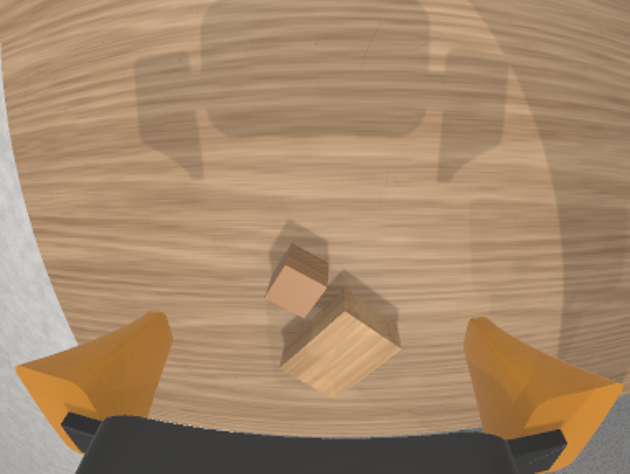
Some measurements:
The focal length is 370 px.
Tell me the distance from the viewpoint to the surface at [525, 60]. Measure in centimeters. Number only.
13.7
What's the camera's distance to the block at [297, 281], in centimeters? Number only.
17.2
Which of the surface at [150, 104] or the surface at [302, 370] is the shorter distance from the camera?
surface at [150, 104]
